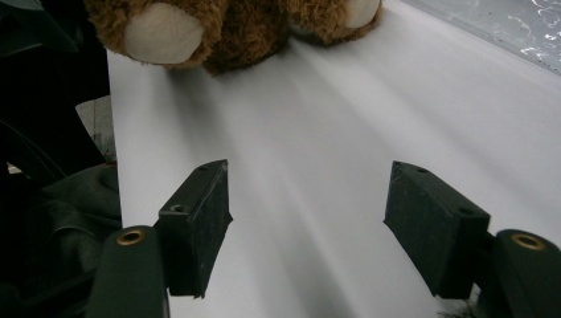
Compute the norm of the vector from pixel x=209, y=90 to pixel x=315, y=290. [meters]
About 0.196 m.

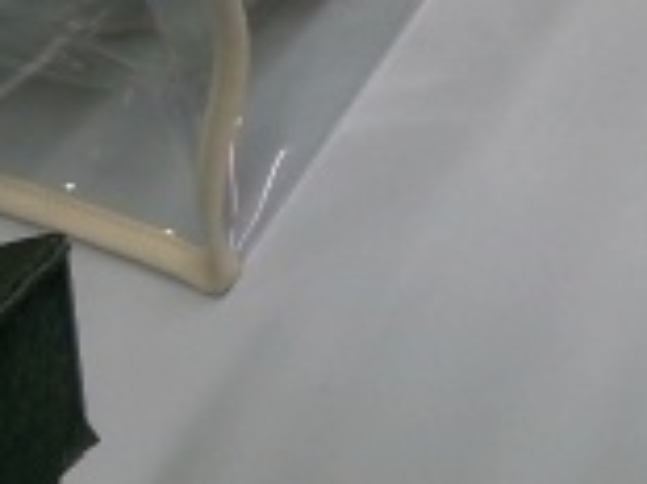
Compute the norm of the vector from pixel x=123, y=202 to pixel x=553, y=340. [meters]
About 0.134 m.

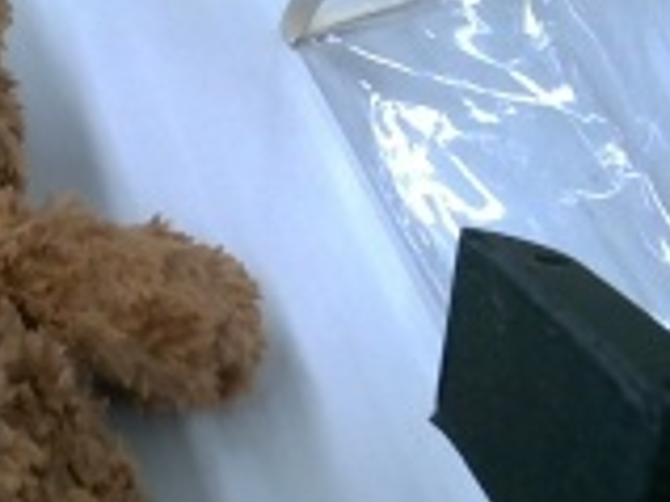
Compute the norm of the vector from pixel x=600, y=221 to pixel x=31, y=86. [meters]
About 0.215 m.

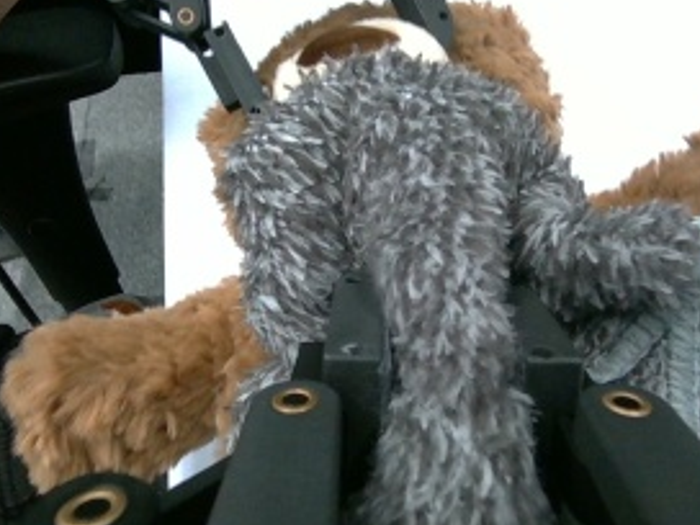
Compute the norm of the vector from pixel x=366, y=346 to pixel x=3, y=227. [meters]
About 0.489 m.

